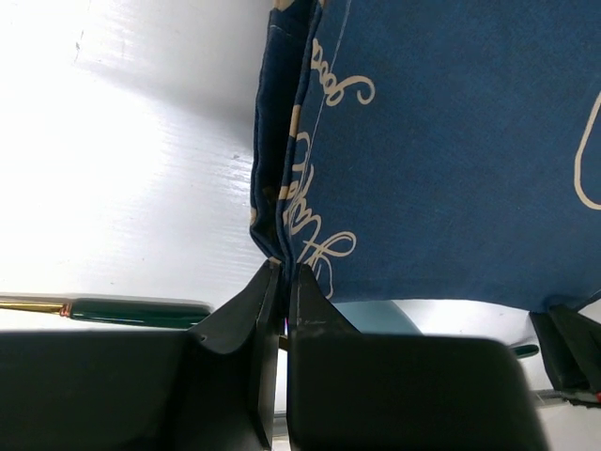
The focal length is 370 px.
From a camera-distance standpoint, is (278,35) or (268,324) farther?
(278,35)

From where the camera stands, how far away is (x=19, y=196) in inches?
6.59

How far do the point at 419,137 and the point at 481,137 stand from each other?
0.042 meters

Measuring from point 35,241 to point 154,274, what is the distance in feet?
0.203

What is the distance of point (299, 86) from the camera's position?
0.495 feet

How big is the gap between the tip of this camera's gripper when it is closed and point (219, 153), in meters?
0.071

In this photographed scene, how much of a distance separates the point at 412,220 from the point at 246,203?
10.4 cm

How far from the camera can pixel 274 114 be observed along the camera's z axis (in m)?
0.155

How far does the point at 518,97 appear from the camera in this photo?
0.651ft

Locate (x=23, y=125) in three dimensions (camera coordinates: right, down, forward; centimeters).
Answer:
(-11.4, -4.2, 15.0)

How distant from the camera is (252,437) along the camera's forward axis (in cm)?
7.7

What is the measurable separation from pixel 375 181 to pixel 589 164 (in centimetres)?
17.0

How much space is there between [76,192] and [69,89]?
1.93 inches

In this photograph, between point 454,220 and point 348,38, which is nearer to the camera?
point 348,38

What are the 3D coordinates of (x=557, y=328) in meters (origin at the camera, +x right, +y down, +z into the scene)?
(0.255, 0.099, 0.363)

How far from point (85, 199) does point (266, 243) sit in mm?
96

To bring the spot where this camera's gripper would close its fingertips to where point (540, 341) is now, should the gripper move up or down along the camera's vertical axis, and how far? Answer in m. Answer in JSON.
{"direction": "down", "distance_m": 0.105}

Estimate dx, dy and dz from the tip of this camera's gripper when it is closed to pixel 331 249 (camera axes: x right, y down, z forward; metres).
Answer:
(0.024, -0.005, 0.067)

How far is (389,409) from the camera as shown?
0.097ft

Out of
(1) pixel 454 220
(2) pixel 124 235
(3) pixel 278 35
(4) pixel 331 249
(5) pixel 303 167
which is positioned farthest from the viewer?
(1) pixel 454 220

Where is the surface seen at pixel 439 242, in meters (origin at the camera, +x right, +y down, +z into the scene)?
(0.095, 0.010, 0.254)

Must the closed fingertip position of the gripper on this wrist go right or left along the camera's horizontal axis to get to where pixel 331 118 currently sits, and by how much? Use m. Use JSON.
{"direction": "right", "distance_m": 0.021}

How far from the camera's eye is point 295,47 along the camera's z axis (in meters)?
0.147

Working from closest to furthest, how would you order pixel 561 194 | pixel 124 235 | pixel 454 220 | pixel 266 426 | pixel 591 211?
pixel 266 426
pixel 124 235
pixel 454 220
pixel 561 194
pixel 591 211

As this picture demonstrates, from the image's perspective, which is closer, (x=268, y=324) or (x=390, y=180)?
(x=268, y=324)

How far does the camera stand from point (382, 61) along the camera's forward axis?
16.4 centimetres

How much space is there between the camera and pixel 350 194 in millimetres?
199
